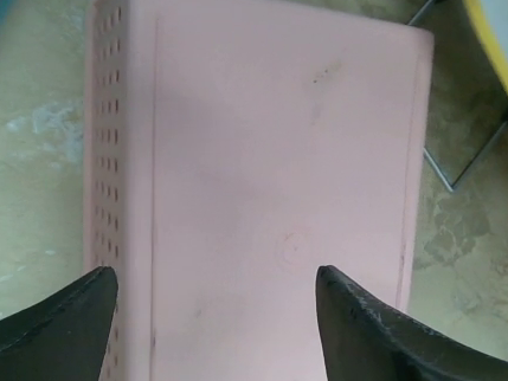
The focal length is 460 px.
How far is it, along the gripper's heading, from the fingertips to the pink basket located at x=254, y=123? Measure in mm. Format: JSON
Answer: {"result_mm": 106}
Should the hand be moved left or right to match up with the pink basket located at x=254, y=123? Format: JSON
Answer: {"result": "right"}
